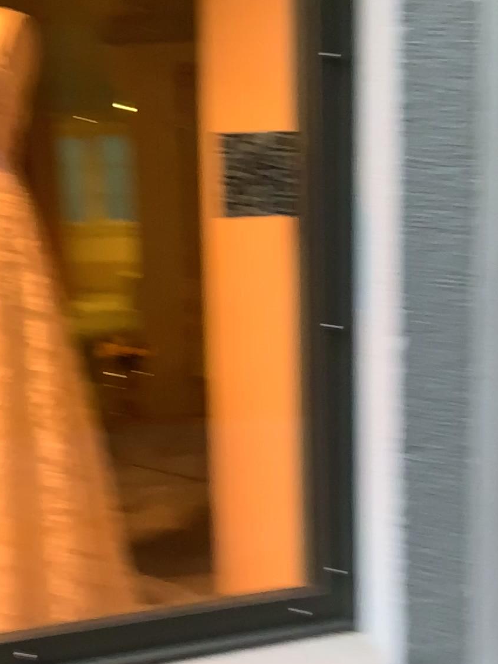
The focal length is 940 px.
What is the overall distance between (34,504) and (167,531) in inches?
49.2

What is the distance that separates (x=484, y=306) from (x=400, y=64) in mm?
442

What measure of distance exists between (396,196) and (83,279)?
3.22 metres

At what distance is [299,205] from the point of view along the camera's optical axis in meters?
1.75

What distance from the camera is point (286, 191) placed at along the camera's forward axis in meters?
1.77

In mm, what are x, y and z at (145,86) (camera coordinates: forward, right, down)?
(4672, -515, -1216)

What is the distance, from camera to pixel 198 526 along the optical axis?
3.55 metres

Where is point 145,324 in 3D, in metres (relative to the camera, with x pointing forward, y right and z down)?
(4.74, -0.53, -0.04)

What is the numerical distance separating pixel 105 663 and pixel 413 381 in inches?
29.9

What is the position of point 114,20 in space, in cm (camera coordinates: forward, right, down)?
(446, -64, -147)

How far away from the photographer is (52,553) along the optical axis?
2.35 m

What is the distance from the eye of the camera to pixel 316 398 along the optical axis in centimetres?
177

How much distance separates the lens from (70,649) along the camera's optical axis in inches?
66.4

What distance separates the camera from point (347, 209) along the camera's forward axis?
66.2 inches

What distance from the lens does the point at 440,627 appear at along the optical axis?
176cm

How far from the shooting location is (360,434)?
1.67 m
